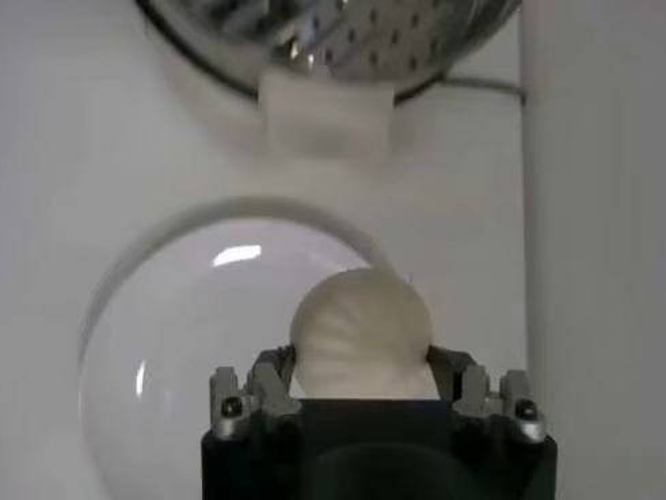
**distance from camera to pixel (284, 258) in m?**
About 0.433 m.

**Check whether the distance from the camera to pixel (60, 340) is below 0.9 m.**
Yes.

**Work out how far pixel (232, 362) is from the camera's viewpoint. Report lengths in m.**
About 0.421 m.

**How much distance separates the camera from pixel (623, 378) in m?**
About 0.403 m.

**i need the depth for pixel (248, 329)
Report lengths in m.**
About 0.426 m.

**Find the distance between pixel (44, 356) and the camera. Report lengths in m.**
About 0.387 m.

